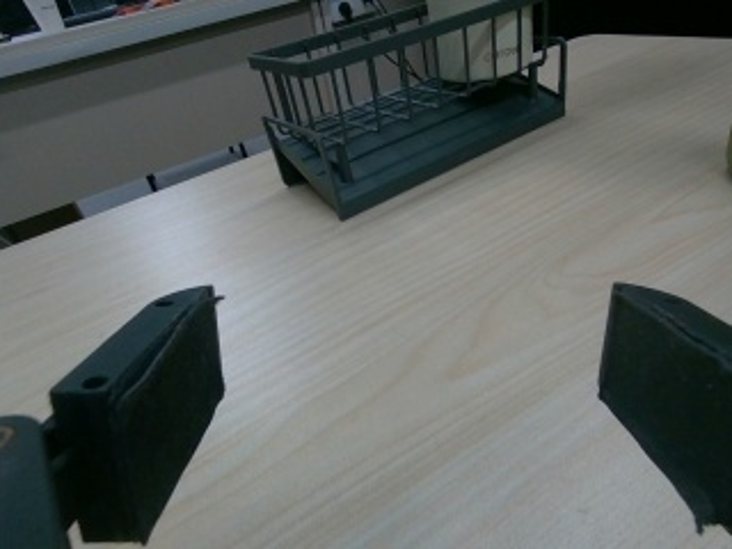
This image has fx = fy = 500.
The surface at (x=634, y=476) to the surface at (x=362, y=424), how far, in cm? 9.7 cm.
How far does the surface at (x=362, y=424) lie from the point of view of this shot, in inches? 7.8 in.
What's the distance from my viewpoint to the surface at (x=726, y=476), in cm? 6.7 cm.
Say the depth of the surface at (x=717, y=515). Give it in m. 0.069 m.
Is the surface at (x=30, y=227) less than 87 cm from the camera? Nope.
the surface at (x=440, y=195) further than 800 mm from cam Nope.
